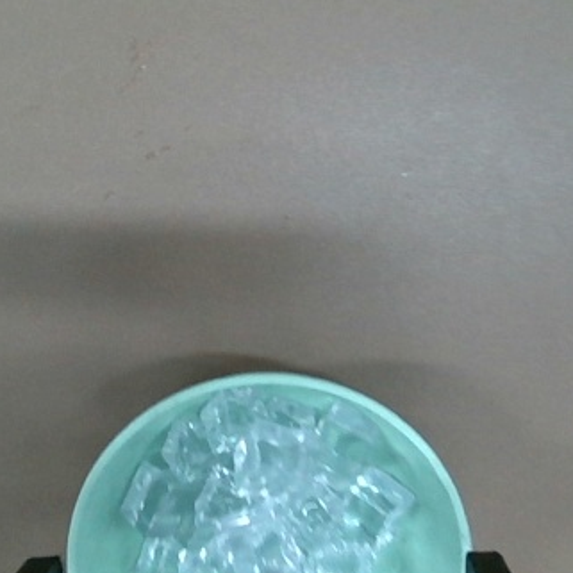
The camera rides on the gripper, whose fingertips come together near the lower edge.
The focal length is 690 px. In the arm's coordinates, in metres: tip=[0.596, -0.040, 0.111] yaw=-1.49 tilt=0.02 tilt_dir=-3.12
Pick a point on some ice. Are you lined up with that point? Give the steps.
Ice: at (268, 514)
Going straight down, the gripper lands at: (279, 449)
Offset right in the image ≈ -0.005 m
Offset up in the image ≈ -0.026 m
Image right, in the arm's axes = (cos(yaw), sin(yaw)) = (cos(-1.49), sin(-1.49)) = (0.081, -0.997)
Image up, in the arm's axes = (-sin(yaw), cos(yaw)) = (0.997, 0.081)
Move = offset right × image right + offset up × image up = -0.005 × (0.081, -0.997) + (-0.026) × (0.997, 0.081) = (-0.026, 0.003) m
Goal = tip + move = (0.596, -0.040) + (-0.026, 0.003) = (0.570, -0.037) m
Distance to move = √((-0.026)² + 0.003²) = 0.026 m
Lined up (within 0.02 m)? 0.026 ≥ 0.02, so no
